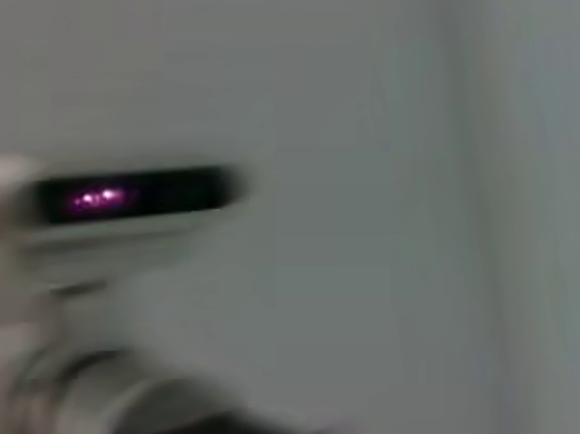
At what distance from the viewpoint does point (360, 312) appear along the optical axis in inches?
32.10

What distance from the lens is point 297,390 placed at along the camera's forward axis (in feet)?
2.633

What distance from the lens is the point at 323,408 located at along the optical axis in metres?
0.809

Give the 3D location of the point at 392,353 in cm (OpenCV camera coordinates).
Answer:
(7.9, 10.6, 82.4)

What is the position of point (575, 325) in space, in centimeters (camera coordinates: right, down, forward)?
(19.7, 7.5, 72.5)

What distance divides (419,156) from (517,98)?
0.105 metres

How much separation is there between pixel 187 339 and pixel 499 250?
243 mm

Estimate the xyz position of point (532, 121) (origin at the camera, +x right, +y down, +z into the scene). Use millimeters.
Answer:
(169, -67, 736)

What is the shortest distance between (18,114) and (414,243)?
0.301 m

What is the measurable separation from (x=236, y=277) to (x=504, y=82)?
0.785ft

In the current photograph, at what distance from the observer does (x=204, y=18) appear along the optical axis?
30.42 inches

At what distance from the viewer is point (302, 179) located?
0.799 metres

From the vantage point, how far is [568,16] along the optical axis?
26.62 inches

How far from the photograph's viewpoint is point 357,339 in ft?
2.674

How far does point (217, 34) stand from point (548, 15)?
234 mm

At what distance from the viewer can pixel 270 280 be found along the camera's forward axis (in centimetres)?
79.4

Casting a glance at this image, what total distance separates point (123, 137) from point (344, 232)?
17.6cm

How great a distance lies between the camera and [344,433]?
0.804 m
